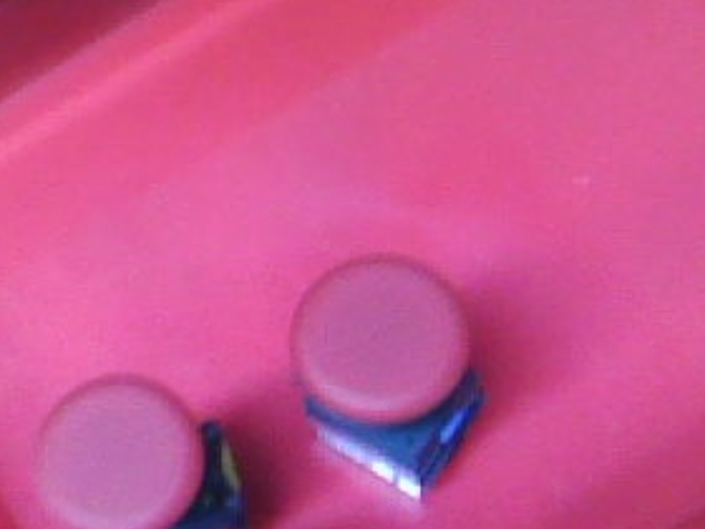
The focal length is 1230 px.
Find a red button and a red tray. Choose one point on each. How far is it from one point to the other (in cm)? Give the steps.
Red button: at (378, 328), depth: about 26.1 cm
Red tray: at (603, 39), depth: about 35.2 cm
Offset in the image plane: about 11.4 cm
Depth offset = 35.2 - 26.1 = 9.1 cm
Distance = sqrt(offset in the image plane^2 + depth offset^2) = sqrt(11.4^2 + 9.1^2) = 14.6 cm
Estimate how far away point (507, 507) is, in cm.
31.5
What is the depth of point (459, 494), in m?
0.318
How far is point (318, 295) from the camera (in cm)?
26.4
